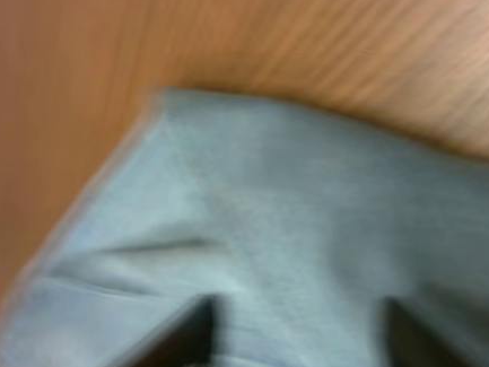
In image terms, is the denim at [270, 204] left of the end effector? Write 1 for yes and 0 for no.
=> 1
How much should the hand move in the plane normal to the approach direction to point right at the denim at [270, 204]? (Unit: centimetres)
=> Move the gripper 1.7 cm left and 2.5 cm down.
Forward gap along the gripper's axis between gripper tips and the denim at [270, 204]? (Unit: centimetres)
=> Still 10.4 cm.
